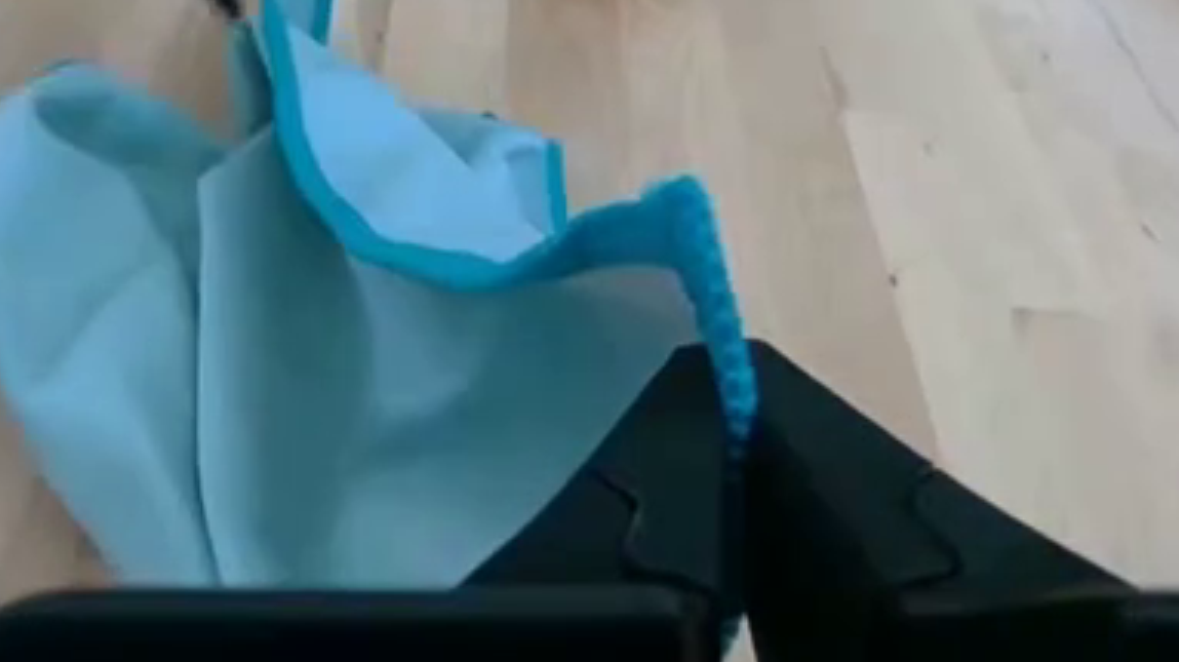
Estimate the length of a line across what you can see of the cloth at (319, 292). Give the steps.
True size ≈ 17.3 cm
Endpoints: (26, 439), (560, 172)
Size in pixels = √((560 - 26)² + (439 - 172)²) = 597 px
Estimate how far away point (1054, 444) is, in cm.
33.2
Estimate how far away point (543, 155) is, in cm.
33.9
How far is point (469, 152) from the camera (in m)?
0.328
